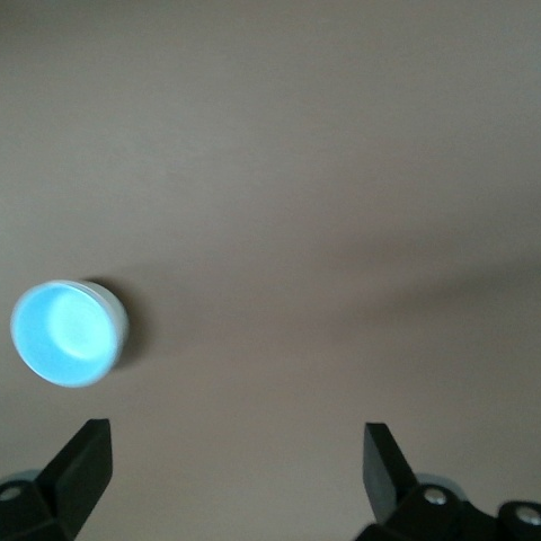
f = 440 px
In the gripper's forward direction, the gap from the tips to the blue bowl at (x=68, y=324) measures 36.1 cm.
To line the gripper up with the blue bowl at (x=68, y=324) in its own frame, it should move 23.0 cm left and 4.5 cm down.
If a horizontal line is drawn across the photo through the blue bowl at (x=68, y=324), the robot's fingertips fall below it.
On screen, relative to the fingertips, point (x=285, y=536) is lower.
